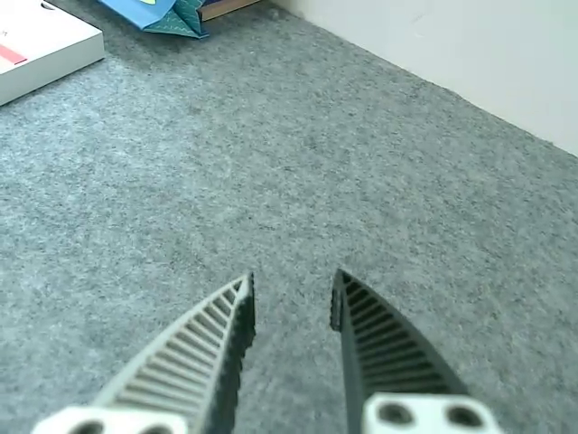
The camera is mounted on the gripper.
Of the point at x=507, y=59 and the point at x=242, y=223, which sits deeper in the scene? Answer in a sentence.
The point at x=507, y=59 is the farther one.
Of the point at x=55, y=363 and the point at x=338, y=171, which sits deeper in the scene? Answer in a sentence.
The point at x=338, y=171 is the farther one.
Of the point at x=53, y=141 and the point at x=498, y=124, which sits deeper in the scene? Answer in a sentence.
The point at x=498, y=124 is the farther one.
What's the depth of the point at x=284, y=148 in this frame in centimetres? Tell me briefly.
30.9 centimetres, roughly.
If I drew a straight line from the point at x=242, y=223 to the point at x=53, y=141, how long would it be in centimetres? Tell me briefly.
Close to 13.3 centimetres.
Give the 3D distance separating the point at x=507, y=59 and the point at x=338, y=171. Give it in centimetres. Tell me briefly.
22.2 centimetres
